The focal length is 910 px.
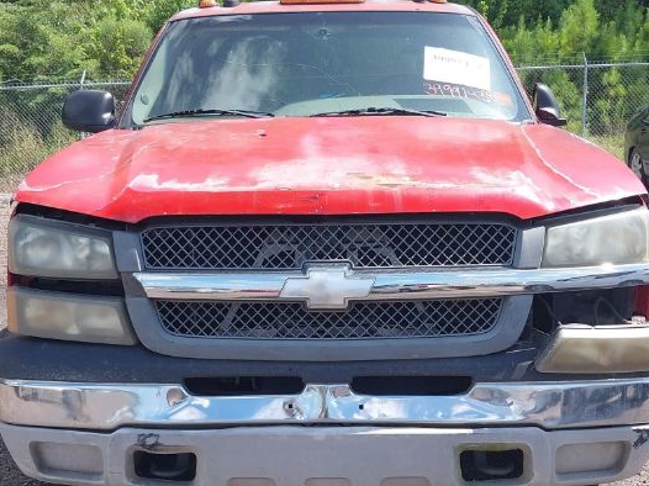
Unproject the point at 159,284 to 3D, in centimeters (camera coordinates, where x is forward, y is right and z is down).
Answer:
(272, -49, 12)

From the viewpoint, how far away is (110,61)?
65.0 feet

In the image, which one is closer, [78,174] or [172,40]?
[78,174]

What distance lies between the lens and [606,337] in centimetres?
272

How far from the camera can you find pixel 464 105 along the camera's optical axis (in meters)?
4.06

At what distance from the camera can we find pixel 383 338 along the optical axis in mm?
2776

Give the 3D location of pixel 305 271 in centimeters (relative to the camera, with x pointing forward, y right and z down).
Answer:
(272, -6, 9)

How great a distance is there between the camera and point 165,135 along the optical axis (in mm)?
3608

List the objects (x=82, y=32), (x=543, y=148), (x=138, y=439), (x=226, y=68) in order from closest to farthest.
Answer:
(x=138, y=439)
(x=543, y=148)
(x=226, y=68)
(x=82, y=32)

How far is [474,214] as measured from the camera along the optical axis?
2.76 metres

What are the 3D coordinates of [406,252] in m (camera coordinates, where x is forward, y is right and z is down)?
(2.79, 0.25, 0.03)

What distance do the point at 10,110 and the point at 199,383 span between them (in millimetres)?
14224

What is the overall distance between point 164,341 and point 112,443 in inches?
13.5

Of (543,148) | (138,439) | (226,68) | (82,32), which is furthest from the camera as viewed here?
(82,32)

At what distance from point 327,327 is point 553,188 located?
0.84m

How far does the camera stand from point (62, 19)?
19915mm

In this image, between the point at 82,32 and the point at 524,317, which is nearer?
the point at 524,317

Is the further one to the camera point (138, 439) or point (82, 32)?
point (82, 32)

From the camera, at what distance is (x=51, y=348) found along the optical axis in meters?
2.80

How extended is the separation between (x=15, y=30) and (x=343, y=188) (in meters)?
18.6

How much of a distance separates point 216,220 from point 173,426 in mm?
628

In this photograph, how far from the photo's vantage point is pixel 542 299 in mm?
2926

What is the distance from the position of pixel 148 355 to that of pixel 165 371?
86 mm
